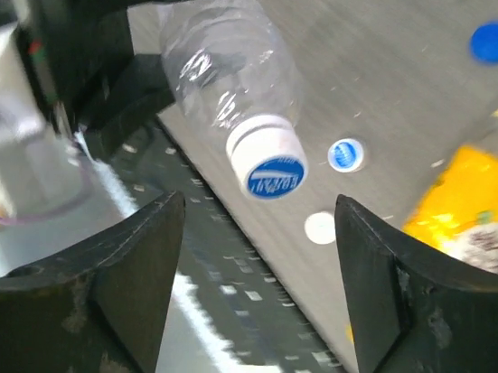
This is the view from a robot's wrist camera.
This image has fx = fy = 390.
- the blue cap seen at (493,39) depth along approach from the jaw tips: 16.8 centimetres
- TCP approach offset of the blue-and-white bottle cap seen at (346,155): 13.9 centimetres
- left or right from the jaws to the blue-and-white bottle cap seen at (346,155): Right
